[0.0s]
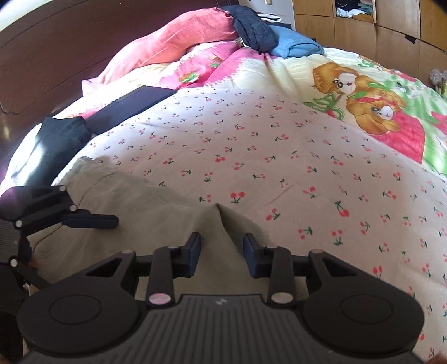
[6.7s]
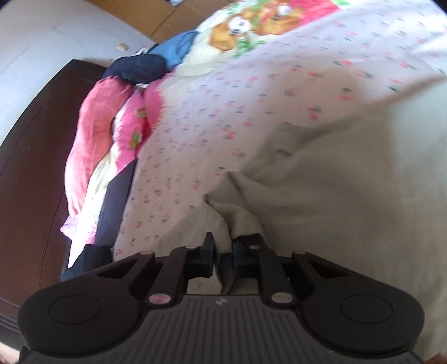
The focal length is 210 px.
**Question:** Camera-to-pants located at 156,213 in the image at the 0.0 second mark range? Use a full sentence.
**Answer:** Relative to the camera, the pants located at 156,213 in the image at the 0.0 second mark sits at a depth of 20.0 centimeters.

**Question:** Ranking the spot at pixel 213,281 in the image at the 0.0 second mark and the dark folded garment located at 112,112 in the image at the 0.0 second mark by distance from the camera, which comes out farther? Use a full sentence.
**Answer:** Between the dark folded garment located at 112,112 in the image at the 0.0 second mark and the spot at pixel 213,281 in the image at the 0.0 second mark, the one that lies farther from the camera is the dark folded garment located at 112,112 in the image at the 0.0 second mark.

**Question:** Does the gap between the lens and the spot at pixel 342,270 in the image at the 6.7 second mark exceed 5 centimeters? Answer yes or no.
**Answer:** yes

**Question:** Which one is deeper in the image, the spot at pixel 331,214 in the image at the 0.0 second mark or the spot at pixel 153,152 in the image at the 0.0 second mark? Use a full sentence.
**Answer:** Of the spot at pixel 153,152 in the image at the 0.0 second mark and the spot at pixel 331,214 in the image at the 0.0 second mark, the one sitting further away is the spot at pixel 153,152 in the image at the 0.0 second mark.

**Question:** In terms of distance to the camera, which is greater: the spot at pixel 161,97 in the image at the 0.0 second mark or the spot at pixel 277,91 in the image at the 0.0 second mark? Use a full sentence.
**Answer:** Seen from the camera, of the spot at pixel 161,97 in the image at the 0.0 second mark and the spot at pixel 277,91 in the image at the 0.0 second mark the further one is the spot at pixel 161,97 in the image at the 0.0 second mark.

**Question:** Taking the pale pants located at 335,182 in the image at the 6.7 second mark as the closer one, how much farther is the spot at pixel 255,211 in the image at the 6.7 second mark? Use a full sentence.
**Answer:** With the pale pants located at 335,182 in the image at the 6.7 second mark set to zero depth, the spot at pixel 255,211 in the image at the 6.7 second mark sits at 2.0 centimeters.

